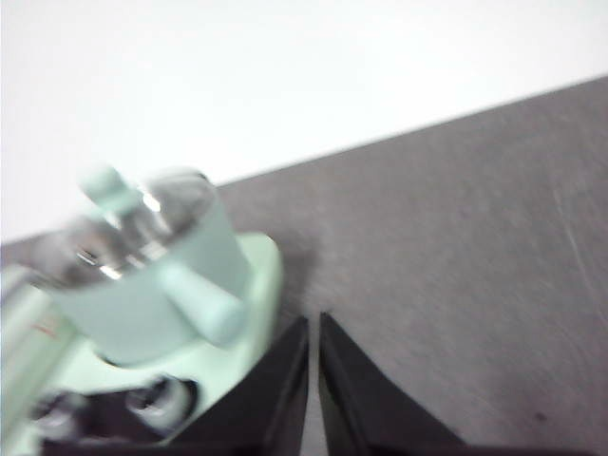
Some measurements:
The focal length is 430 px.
Measured in 3D, the distance from the stubby rounded side handle at pixel 212,309 to the lid at pixel 134,222 is 14.1 cm.
The true width of the stubby rounded side handle at pixel 212,309 is 2.8 cm.
The stubby rounded side handle at pixel 212,309 lies at roughly 26.0 cm from the camera.
In this image, the depth of the lid is roughly 35.7 cm.
